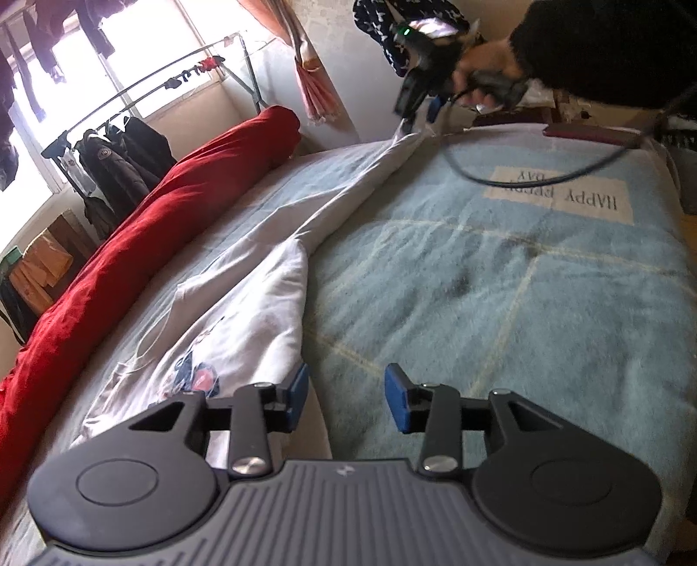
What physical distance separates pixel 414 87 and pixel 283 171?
1.415 feet

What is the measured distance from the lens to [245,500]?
0.048 meters

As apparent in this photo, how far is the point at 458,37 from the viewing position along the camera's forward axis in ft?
0.925

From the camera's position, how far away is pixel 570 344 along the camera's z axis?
0.158m

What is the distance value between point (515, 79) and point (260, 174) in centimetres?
62.7

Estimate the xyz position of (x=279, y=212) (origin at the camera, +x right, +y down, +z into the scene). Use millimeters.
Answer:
(-81, -99, 389)

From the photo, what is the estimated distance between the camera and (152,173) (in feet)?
5.391

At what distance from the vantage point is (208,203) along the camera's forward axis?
2.143ft

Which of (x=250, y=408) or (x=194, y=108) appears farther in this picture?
(x=194, y=108)

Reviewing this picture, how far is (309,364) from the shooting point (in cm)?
23.0

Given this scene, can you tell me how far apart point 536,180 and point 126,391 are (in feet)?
1.721

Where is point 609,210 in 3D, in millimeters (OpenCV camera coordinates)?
(237, -73, 212)

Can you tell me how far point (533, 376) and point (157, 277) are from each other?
64.3 centimetres

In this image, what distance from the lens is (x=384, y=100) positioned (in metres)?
1.472

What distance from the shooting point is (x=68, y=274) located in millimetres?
1218

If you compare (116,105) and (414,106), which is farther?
(116,105)

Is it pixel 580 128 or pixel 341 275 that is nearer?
pixel 341 275

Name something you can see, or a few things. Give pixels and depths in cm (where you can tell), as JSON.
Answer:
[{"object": "black cable", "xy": [520, 184]}, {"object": "clothes rack", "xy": [132, 89]}, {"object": "blue bed blanket", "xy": [501, 283], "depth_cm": 21.6}, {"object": "rolled red duvet", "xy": [153, 218], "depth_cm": 59.2}, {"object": "white garment", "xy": [261, 304], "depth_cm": 25.1}]
